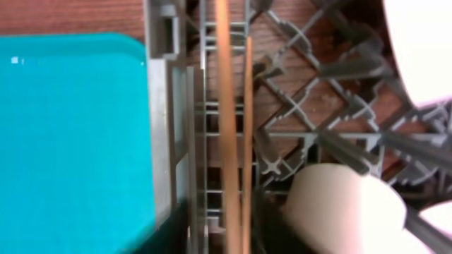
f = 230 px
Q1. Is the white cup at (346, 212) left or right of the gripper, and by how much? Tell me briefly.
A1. Should be 0.071 m to the right.

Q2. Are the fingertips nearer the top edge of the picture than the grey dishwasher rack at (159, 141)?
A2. No.

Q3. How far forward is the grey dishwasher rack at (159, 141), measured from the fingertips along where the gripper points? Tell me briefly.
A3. Roughly 0.027 m.

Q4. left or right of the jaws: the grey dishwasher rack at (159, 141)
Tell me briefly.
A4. It's left for the grey dishwasher rack at (159, 141).

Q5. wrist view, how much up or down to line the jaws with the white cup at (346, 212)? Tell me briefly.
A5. About 0.029 m down.

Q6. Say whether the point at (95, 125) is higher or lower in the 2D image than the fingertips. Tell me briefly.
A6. In the 2D image, the point at (95, 125) appears higher than the fingertips.

